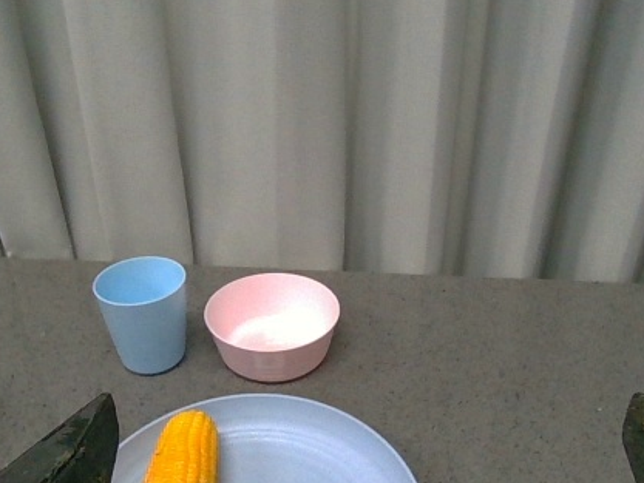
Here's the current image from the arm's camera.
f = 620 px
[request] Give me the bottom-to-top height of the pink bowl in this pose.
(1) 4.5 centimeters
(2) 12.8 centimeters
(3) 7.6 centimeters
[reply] (1)
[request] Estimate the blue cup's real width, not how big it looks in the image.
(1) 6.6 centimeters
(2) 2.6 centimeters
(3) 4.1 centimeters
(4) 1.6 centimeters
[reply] (1)
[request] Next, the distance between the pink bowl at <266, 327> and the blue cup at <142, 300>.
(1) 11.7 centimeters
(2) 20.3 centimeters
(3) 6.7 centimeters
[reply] (1)
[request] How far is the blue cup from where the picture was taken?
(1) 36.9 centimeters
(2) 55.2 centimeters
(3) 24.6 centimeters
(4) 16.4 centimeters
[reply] (2)
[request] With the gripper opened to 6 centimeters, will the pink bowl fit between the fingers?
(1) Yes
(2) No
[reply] (2)
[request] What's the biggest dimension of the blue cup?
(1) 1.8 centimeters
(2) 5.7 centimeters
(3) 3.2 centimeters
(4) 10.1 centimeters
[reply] (4)
